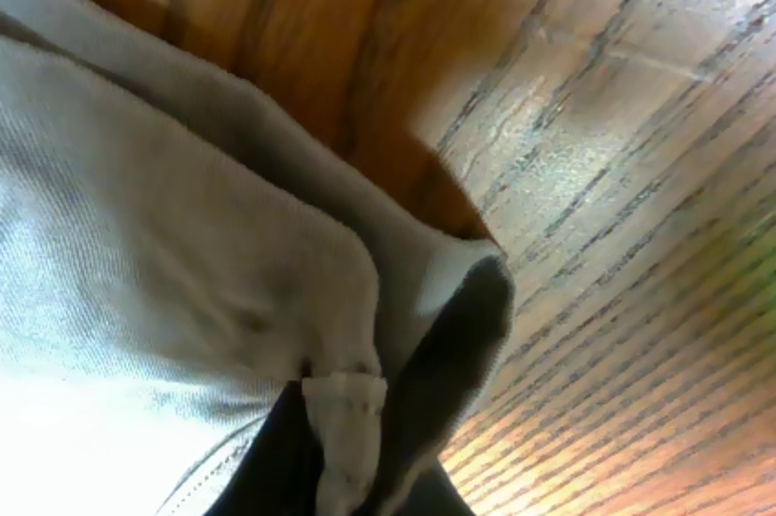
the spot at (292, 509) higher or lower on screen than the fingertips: lower
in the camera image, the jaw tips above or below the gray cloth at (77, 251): below
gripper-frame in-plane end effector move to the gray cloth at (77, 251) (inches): 1.2 to the left, 1.4 up
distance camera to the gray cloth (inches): 2.8
